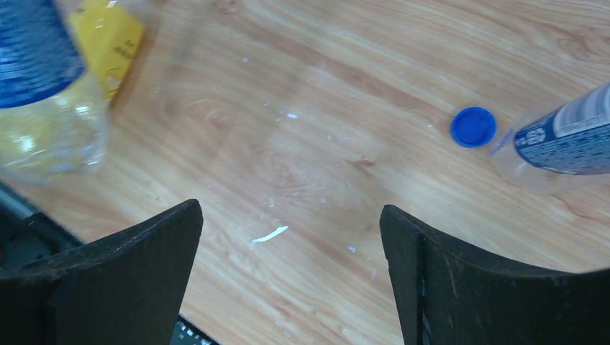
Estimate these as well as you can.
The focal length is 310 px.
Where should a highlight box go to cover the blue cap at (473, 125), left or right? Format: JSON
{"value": "right"}
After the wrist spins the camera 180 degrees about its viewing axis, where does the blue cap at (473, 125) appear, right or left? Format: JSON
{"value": "left"}
